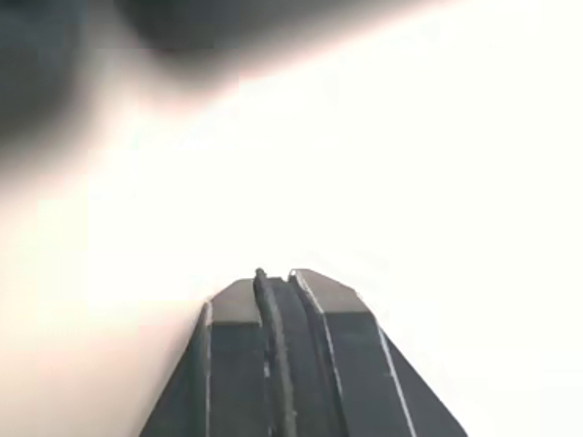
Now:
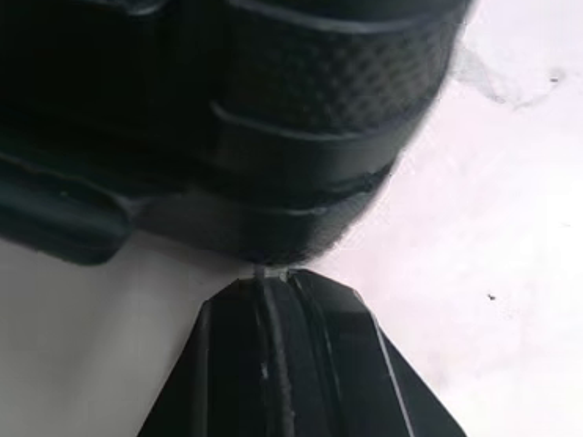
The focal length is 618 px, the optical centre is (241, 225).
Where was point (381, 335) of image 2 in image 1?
on the gripper
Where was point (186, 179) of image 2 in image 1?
moved
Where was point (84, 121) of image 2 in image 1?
moved
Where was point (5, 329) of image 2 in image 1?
out of view
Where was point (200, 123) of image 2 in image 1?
moved
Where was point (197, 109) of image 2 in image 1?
moved
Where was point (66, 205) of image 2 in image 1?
moved
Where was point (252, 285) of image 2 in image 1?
on the gripper
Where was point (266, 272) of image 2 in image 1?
on the gripper
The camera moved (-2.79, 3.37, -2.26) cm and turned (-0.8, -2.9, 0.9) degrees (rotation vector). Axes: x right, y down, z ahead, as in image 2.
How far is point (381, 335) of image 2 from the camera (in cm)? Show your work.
In image 1: it moves with the camera, so can't triangulate
Depth by eye ≈ 7.7 cm
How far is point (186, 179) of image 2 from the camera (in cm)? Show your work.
In image 1: it moved, so can't triangulate
Depth by eye ≈ 6.4 cm
